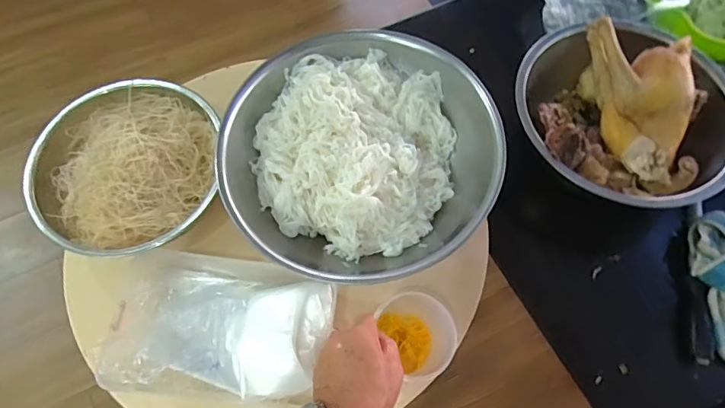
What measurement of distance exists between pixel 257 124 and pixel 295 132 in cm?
6.0

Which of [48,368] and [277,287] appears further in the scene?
[48,368]

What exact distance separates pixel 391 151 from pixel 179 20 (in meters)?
1.313

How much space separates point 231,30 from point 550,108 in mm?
1344

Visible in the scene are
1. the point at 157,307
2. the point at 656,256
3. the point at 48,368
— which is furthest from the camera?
the point at 48,368

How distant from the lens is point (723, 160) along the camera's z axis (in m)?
0.674

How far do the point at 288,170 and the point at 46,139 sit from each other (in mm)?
320

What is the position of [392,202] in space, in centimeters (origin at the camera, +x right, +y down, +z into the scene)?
(3.8, -0.2, 61.0)

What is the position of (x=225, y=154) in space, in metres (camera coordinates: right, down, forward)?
(-0.173, -0.062, 0.607)

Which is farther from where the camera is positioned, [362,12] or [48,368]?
[362,12]

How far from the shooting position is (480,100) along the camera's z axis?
0.631 m

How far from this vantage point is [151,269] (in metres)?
0.604

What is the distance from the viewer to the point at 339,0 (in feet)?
5.783

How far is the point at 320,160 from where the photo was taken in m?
0.622

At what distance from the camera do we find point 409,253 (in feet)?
2.010

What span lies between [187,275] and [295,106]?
0.261 metres

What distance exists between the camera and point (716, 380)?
624 mm

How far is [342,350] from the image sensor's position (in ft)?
1.486

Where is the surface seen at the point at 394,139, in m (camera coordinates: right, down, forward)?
(0.043, -0.086, 0.646)

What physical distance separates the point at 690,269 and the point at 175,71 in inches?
62.92

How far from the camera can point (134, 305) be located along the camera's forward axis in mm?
587

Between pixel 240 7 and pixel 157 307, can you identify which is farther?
pixel 240 7

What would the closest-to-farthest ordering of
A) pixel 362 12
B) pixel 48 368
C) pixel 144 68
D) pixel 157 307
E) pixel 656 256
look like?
1. pixel 157 307
2. pixel 656 256
3. pixel 48 368
4. pixel 144 68
5. pixel 362 12
